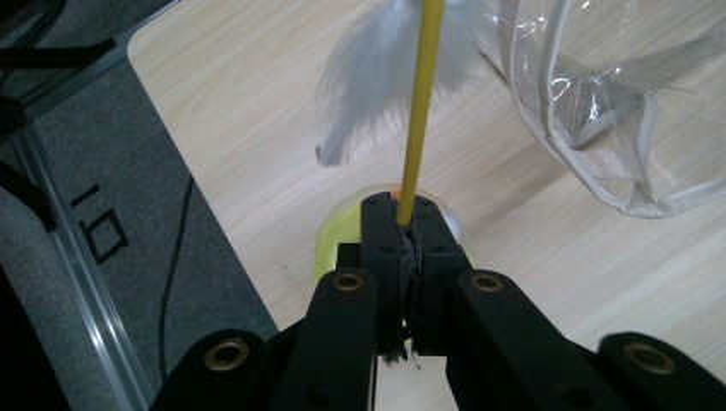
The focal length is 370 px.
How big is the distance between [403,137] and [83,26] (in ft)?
4.211

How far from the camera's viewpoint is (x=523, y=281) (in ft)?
0.983

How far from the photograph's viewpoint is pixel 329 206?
1.072ft

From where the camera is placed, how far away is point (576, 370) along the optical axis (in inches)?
2.02

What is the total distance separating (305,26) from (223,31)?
0.083 metres

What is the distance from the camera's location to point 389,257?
0.087 metres

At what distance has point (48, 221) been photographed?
1023 millimetres

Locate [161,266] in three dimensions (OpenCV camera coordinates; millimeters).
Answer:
(-534, 165, 988)

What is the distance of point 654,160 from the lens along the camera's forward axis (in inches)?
11.83

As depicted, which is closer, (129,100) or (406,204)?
(406,204)

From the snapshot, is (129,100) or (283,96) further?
(129,100)

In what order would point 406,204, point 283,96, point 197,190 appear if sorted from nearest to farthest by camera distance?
point 406,204
point 283,96
point 197,190

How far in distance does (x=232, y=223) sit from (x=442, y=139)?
20.2 cm

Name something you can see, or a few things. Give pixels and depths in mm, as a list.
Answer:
- pouch (617, 103): 297 mm

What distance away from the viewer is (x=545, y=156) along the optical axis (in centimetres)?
31.1

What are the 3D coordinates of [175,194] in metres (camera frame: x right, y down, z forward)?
(-0.507, -0.028, 1.008)

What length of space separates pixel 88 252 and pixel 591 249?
3.899ft

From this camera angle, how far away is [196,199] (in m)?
0.999
